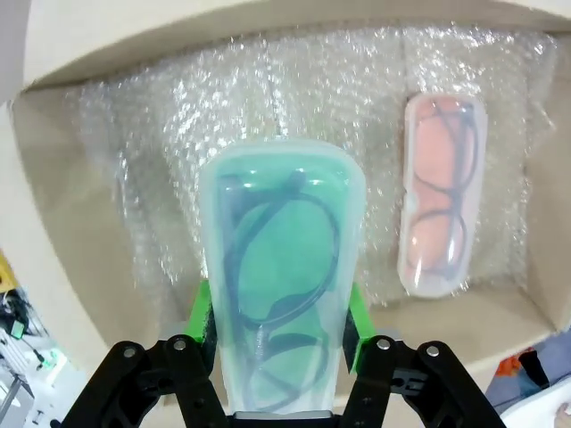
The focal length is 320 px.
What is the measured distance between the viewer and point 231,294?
0.126 meters

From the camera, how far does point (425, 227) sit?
0.775 feet

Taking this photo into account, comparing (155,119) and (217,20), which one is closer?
(217,20)

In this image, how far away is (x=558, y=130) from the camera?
0.593 feet

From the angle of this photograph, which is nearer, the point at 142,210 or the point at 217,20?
the point at 217,20

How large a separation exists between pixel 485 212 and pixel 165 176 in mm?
273

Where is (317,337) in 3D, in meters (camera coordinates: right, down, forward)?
(0.013, 0.050, 0.132)

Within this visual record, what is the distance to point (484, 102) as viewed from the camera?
0.695ft

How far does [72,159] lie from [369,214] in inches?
8.68

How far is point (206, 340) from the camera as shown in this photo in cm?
10.9

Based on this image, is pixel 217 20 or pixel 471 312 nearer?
pixel 217 20

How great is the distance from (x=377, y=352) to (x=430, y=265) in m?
0.180

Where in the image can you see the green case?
(281, 294)

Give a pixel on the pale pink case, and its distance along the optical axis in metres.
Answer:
(441, 192), 0.222 metres

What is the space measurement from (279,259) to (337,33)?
0.529 feet

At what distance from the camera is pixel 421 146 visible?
21.2cm

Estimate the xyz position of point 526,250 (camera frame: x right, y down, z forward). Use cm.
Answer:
(22.9, 2.9, 24.7)

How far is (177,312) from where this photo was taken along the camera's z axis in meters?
0.285

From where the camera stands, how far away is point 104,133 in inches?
7.84
